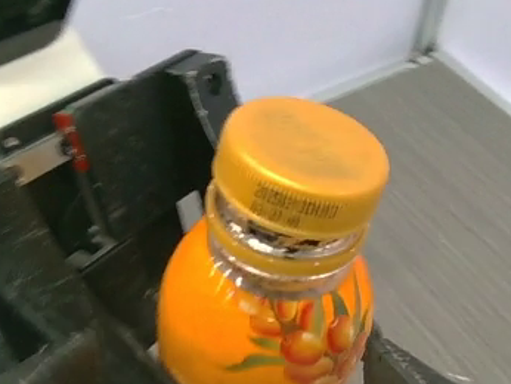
[request] Were the photo printed and hung upside down on a wall, which of the squat orange bottle at pixel (265, 294) or the orange-amber cap at pixel (299, 167) would be seen nearer the ceiling?
A: the orange-amber cap
B: the squat orange bottle
[reply] B
[request] If the image is read out row by row starting from the top, is the squat orange bottle at pixel (265, 294) reached before the orange-amber cap at pixel (299, 167)?
A: no
B: yes
[reply] A
